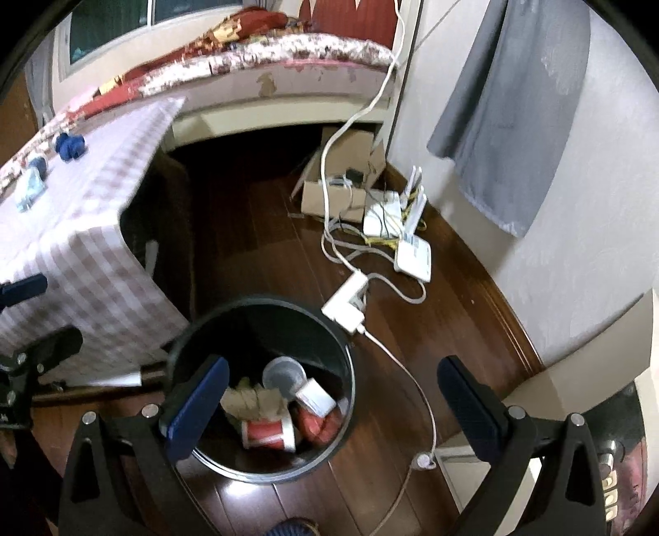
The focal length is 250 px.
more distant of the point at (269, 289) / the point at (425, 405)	The point at (269, 289).
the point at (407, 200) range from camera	817 mm.
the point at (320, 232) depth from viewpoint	748 mm.
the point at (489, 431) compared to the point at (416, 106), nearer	The point at (489, 431).
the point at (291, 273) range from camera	650 mm.
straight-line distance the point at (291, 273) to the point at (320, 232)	176 mm.
